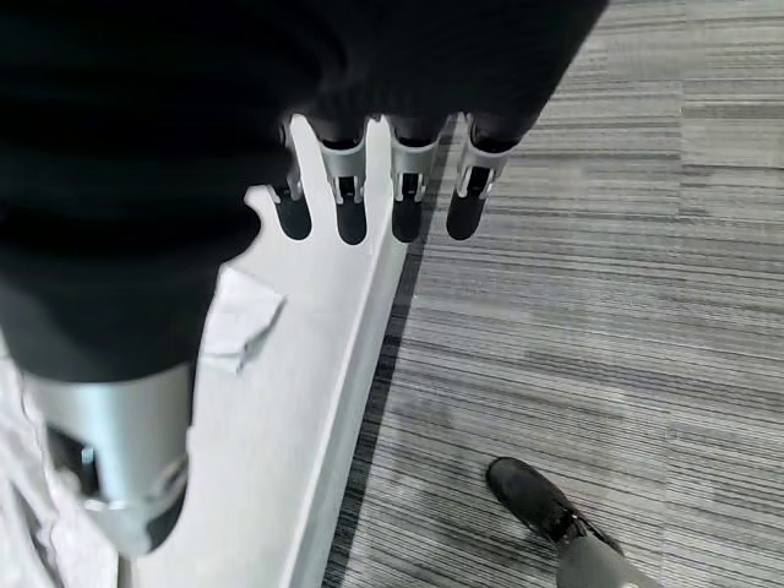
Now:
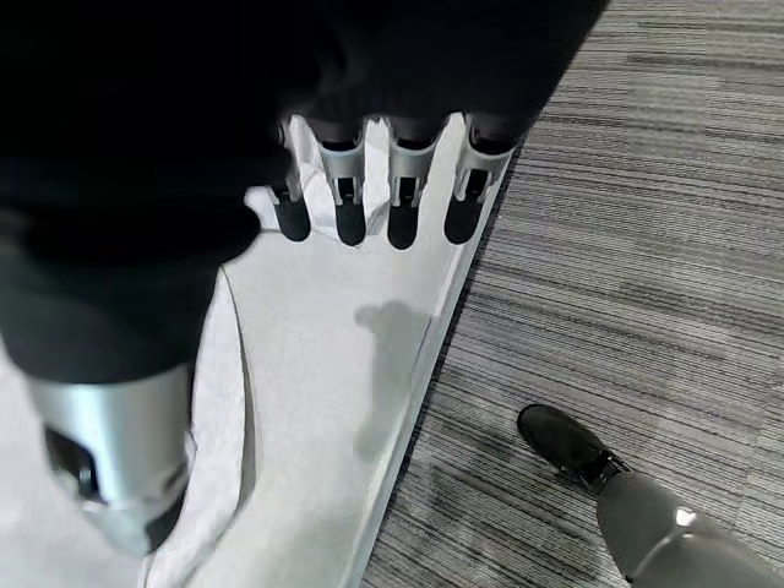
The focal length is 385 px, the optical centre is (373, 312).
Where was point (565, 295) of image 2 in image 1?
[479, 367]
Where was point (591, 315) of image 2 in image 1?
[503, 384]
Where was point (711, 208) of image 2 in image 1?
[590, 280]
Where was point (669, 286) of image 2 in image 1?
[565, 352]
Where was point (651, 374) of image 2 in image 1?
[562, 437]
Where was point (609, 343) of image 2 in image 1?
[522, 410]
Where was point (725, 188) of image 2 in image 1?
[600, 261]
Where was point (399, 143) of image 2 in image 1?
on the gripper
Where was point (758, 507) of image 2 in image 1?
[678, 563]
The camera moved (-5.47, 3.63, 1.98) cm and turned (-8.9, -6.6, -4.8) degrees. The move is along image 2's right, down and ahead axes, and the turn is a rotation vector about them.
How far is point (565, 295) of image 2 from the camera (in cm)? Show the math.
Same point in image 1: (479, 367)
Lens distortion: small
Corrected for the turn = (479, 367) rotated by (8.9, 6.6, 4.8) degrees = (524, 319)
Disparity in x = 524 - 565 = -41 px
Pixels from centre = 524 - 373 = 151 px
Depth = (focal length * move right - pixels from centre * move ahead) / disparity = (385 * (-5.47) - 151 * 1.98) / (-41) = (-2105.95 - 298.98) / (-41) = -2404.93 / (-41) = 58.7 cm
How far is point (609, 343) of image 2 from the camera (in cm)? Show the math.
Same point in image 1: (522, 410)
Lens distortion: small
Corrected for the turn = (522, 410) rotated by (8.9, 6.6, 4.8) degrees = (564, 366)
Disparity in x = 564 - 609 = -45 px
Pixels from centre = 564 - 373 = 191 px
Depth = (focal length * move right - pixels from centre * move ahead) / disparity = (385 * (-5.47) - 191 * 1.98) / (-45) = (-2105.95 - 378.18) / (-45) = -2484.13 / (-45) = 55.2 cm
